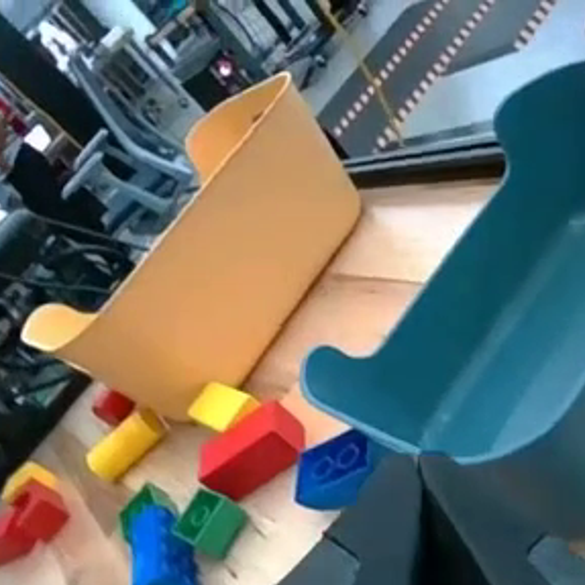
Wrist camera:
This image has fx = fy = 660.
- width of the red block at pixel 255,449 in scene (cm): 3.8
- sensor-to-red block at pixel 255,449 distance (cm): 38.2
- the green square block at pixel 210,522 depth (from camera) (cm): 37.0
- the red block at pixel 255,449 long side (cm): 6.8
